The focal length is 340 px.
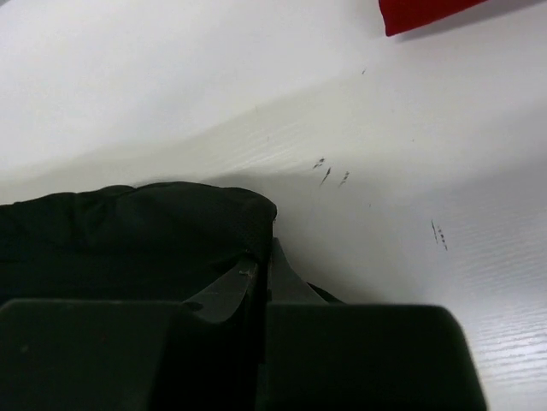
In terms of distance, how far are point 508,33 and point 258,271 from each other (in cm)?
23.3

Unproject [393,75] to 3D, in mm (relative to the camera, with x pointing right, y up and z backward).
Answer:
(81, 91, -240)

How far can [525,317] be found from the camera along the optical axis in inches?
8.50

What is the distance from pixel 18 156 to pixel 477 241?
44.5cm

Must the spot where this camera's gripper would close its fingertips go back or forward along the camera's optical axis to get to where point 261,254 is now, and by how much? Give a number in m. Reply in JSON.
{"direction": "back", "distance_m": 0.027}

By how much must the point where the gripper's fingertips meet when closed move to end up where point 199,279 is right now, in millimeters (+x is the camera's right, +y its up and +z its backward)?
(-55, -38, -101)

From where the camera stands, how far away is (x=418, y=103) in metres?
0.23

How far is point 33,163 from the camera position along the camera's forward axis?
0.35 metres

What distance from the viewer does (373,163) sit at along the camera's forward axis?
0.24m

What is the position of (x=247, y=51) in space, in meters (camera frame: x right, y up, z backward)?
(-0.028, 0.124, -0.275)

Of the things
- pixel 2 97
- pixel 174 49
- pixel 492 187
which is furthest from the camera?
pixel 2 97

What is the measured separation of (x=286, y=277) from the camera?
0.10 meters

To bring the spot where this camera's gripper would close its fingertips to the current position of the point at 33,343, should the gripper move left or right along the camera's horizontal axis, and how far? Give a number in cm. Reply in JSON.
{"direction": "left", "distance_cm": 1.8}

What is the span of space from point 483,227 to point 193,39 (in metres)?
0.27

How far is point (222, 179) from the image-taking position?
28.3 centimetres

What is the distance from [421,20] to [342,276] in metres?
0.18

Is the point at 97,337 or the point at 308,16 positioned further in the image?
the point at 308,16

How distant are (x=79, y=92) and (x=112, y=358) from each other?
0.37 metres

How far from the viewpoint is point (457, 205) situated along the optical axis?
8.97 inches

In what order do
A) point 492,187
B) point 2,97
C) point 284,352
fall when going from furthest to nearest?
point 2,97 → point 492,187 → point 284,352

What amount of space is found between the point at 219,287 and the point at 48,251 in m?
0.28

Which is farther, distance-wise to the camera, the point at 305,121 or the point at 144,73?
the point at 144,73

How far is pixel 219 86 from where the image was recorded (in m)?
0.28

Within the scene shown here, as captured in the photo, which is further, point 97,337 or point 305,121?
point 305,121

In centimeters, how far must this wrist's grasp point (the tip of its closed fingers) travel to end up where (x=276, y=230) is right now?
11.9

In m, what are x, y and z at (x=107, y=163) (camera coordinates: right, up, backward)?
(-0.167, 0.038, -0.321)

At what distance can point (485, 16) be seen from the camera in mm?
222
